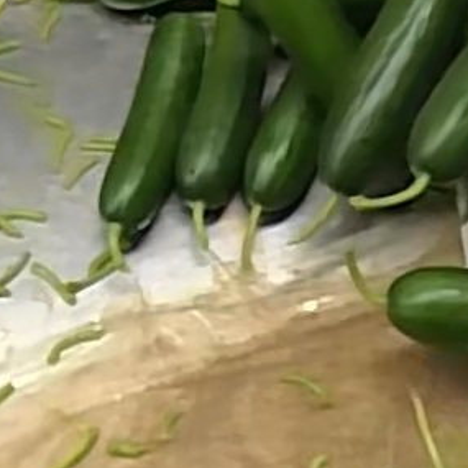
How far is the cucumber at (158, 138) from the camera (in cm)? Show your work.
Edges: (195, 14), (113, 262)
Actual size ≈ 12.4 cm
Apparent size = √((195 - 113)² + (262 - 14)²) = 261 px
Focal length ≈ 1070 px
Depth = focal length · actual size / apparent size = 1070 · 12.4 / 261 = 50.8 cm
